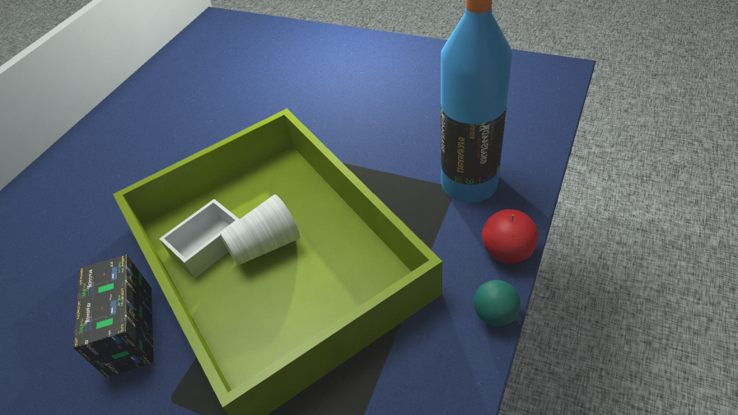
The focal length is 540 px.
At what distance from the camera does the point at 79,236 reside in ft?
2.815

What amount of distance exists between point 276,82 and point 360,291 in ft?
1.751

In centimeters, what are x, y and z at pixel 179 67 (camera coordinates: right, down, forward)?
(-40.4, -29.8, 115.4)

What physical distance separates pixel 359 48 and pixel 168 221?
54.2cm

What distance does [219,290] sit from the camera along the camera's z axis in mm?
758

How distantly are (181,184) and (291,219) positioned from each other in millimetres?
219

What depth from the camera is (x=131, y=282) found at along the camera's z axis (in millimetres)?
702

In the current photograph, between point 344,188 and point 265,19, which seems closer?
point 344,188

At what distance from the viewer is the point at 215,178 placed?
88.4cm

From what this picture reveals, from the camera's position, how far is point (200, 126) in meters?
1.013

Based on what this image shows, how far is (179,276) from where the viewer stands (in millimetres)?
782

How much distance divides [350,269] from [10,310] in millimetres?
493

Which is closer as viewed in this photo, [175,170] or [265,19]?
[175,170]

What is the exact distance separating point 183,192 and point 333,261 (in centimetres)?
28.2

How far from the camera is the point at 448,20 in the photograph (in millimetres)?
2445

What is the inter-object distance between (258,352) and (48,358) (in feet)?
0.941

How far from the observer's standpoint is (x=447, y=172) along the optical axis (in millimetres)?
800

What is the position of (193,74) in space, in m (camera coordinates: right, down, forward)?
(-0.369, -0.279, 1.132)

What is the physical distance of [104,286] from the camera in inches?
26.90

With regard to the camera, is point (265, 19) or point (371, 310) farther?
point (265, 19)

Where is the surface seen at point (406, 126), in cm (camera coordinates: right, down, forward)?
(6.6, -14.3, 95.3)

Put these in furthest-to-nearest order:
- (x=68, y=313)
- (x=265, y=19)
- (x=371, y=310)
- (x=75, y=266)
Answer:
(x=265, y=19), (x=75, y=266), (x=68, y=313), (x=371, y=310)

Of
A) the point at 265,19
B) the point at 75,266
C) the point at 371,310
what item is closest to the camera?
the point at 371,310
